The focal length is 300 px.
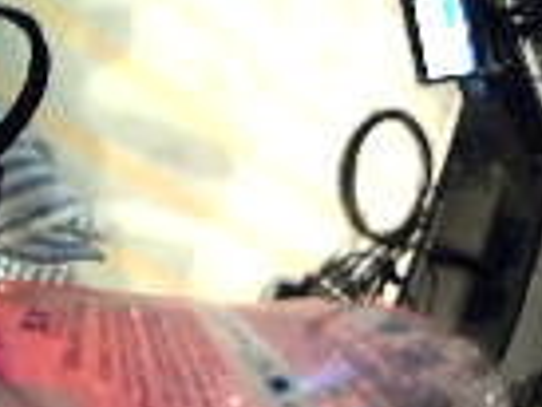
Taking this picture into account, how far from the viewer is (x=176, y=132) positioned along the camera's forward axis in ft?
0.742

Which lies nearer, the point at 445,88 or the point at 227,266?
the point at 227,266

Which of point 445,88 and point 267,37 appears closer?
point 267,37

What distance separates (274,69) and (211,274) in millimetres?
194

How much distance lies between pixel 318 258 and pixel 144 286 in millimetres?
174

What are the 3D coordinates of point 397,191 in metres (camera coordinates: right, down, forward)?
(0.158, -0.012, 0.359)

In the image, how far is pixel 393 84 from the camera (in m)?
0.331

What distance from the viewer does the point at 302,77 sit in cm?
27.1

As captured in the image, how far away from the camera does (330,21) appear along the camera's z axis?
275mm

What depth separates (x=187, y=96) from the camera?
0.225 meters

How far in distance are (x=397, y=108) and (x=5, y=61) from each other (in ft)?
1.272

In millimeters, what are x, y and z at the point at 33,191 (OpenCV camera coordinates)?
(-131, -3, 138)

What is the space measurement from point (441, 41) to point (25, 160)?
0.437 m

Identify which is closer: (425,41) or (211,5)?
(211,5)

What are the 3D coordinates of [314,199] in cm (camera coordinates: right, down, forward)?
(4.4, -0.4, 30.0)

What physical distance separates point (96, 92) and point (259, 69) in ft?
0.452

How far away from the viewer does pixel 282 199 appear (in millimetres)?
283

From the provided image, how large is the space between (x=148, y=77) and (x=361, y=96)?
0.223 m

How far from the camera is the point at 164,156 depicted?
0.225 metres

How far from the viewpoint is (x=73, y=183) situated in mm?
197

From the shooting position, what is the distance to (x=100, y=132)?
19.9cm
